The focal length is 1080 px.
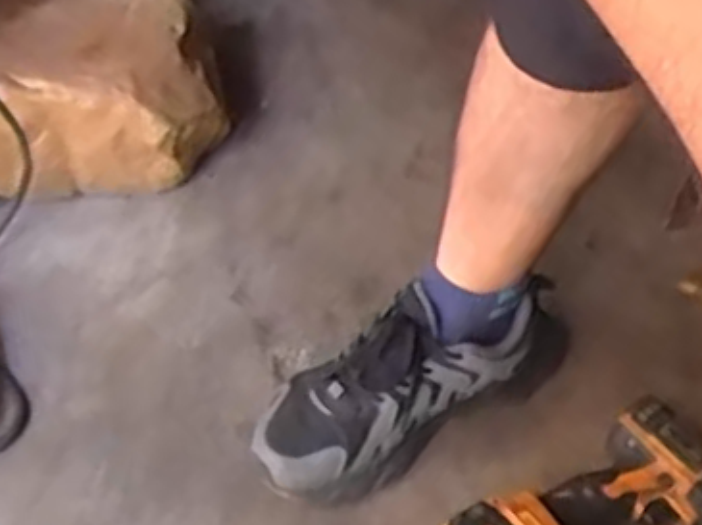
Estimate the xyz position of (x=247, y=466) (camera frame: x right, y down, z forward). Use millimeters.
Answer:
(-86, 169, 888)

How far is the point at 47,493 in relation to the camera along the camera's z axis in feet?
2.849

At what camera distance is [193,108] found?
1051 millimetres

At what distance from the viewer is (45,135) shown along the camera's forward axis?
1031 mm

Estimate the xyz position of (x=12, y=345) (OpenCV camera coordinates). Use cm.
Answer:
(-29.5, 7.4, 96.9)

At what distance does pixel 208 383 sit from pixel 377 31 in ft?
1.904

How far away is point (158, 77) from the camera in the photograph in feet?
3.366

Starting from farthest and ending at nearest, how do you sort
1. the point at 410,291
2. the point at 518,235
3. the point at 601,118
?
the point at 410,291 > the point at 518,235 > the point at 601,118

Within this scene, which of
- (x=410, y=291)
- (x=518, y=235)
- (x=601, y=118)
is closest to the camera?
(x=601, y=118)

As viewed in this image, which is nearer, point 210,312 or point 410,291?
point 410,291

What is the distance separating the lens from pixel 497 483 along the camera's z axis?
0.913 m

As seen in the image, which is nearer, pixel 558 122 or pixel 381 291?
pixel 558 122

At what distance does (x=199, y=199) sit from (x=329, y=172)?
0.140 meters

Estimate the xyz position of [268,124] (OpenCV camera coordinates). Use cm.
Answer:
(-8.9, -14.9, 121.3)

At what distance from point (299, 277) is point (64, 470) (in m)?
0.282

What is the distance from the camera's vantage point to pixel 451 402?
2.916 feet

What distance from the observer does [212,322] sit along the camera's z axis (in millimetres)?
992

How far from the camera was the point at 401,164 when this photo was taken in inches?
45.48

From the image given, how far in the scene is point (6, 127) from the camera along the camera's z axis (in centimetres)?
100.7

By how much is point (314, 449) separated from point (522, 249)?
0.762 ft

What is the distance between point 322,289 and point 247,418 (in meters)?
0.163

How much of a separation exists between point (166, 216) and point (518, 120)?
48.5 cm

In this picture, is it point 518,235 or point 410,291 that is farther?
point 410,291
